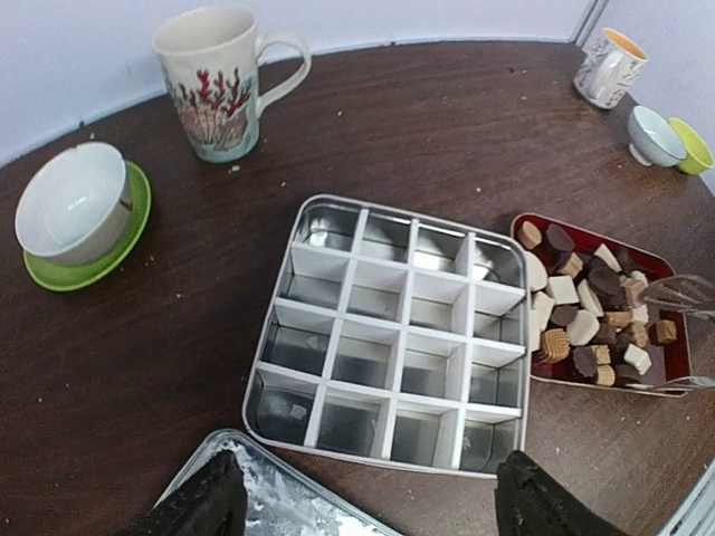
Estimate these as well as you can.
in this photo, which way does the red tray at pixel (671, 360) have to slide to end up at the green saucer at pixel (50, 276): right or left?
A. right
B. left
B. left
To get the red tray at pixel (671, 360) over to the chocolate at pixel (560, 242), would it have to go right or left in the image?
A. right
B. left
B. left
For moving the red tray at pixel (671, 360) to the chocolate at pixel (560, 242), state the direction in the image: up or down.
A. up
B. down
A. up
